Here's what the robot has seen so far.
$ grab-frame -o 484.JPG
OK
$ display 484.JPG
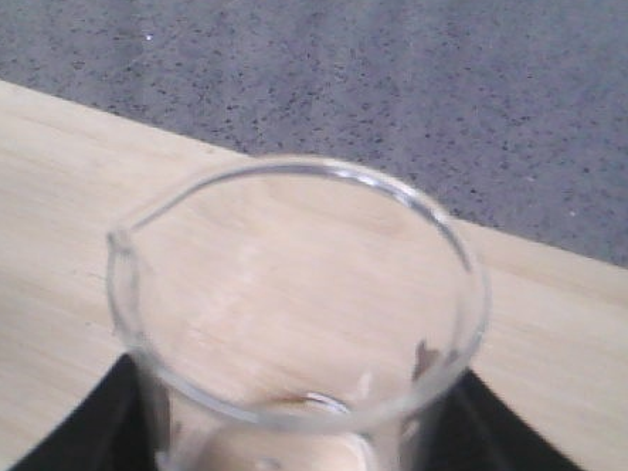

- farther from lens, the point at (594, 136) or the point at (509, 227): The point at (594, 136)
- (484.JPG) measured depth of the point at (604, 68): 33.5 cm
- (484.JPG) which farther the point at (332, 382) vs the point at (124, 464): The point at (332, 382)
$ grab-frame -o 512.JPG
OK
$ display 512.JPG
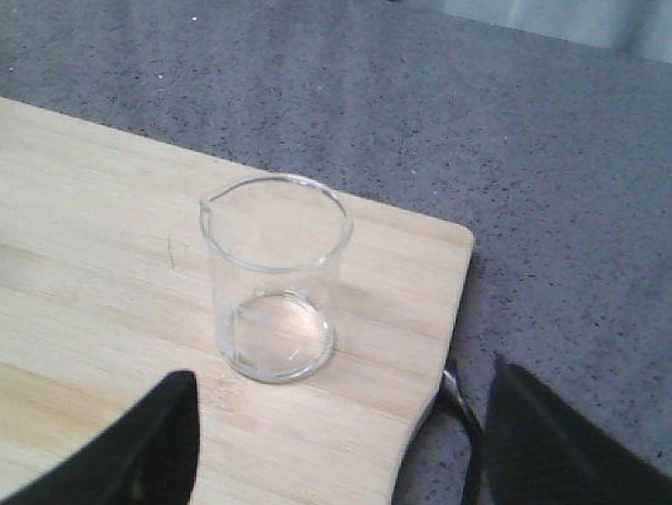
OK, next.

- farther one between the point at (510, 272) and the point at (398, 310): The point at (510, 272)
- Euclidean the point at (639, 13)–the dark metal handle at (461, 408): 43.9 cm
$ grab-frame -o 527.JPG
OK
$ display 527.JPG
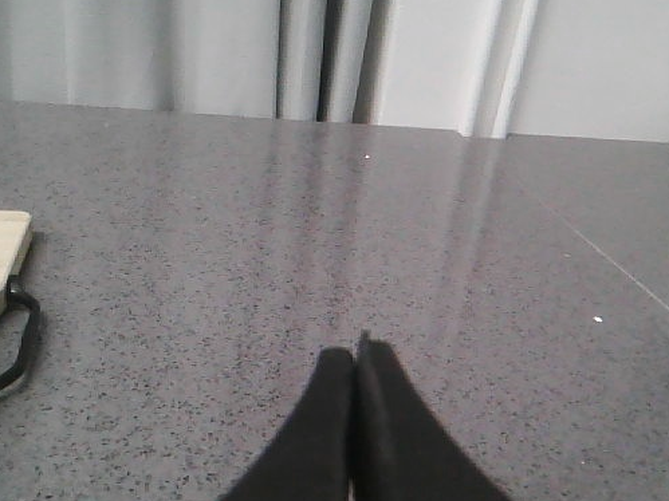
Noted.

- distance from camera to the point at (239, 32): 74.0 cm
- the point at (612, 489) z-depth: 32.4 cm
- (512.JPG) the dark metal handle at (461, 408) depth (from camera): 23.4 cm
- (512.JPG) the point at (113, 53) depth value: 43.7 cm
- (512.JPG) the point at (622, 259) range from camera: 32.1 cm
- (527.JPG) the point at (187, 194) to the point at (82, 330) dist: 20.4 cm
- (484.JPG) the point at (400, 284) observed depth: 11.7 cm
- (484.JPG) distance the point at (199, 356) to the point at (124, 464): 4.9 cm
